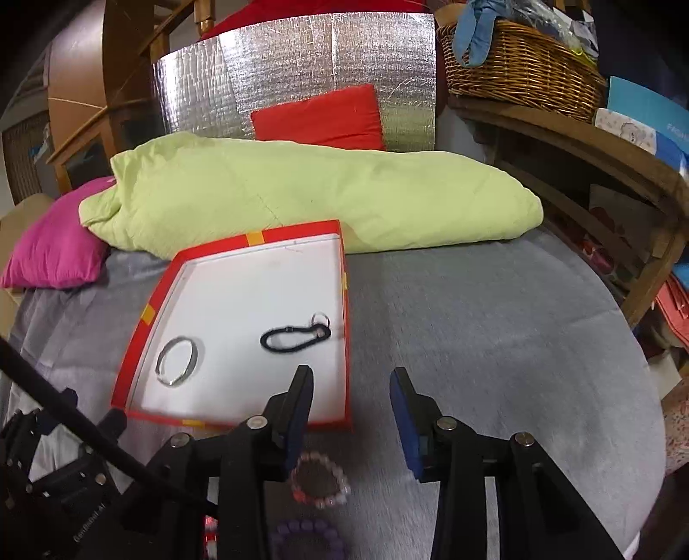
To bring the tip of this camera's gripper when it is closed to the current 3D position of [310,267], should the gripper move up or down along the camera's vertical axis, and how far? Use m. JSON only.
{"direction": "up", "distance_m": 0.082}

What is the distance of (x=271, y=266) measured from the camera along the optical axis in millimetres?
334

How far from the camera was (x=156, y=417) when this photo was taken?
0.585 ft

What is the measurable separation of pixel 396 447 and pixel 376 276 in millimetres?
207

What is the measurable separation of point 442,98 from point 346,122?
36.2cm

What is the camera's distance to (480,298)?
291 mm

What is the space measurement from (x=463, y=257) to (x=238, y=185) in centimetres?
33.5

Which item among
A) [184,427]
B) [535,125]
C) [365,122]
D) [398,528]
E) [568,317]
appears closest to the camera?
[398,528]

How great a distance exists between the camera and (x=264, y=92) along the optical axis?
0.638m

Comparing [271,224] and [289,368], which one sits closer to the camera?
[289,368]

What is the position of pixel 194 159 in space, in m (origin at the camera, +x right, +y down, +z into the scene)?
(-0.250, -0.234, 0.329)

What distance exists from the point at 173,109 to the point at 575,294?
123.4 centimetres

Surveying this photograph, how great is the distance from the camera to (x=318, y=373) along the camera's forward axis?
0.737 ft

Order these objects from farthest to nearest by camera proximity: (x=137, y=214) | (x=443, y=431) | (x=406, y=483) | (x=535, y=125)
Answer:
(x=535, y=125)
(x=137, y=214)
(x=406, y=483)
(x=443, y=431)

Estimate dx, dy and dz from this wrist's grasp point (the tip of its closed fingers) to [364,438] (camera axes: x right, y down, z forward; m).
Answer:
(0.011, 0.068, 0.059)

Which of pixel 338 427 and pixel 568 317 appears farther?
pixel 568 317

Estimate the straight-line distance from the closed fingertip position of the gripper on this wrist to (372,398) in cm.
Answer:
9.6

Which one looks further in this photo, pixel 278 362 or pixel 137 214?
pixel 137 214

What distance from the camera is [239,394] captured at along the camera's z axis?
0.216 metres

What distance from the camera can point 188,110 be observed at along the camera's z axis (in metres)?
0.621

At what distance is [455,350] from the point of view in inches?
9.55

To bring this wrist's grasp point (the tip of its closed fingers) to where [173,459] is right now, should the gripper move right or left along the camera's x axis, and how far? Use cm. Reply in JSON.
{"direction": "left", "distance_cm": 5.4}

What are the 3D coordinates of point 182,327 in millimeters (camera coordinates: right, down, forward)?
(-206, 29, 280)

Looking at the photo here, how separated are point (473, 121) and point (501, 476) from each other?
1060 millimetres

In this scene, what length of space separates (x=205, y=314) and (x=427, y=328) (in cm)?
25.8

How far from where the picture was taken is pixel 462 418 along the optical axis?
0.192 meters

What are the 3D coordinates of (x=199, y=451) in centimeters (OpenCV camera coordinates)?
(-4.9, 4.8, 6.7)
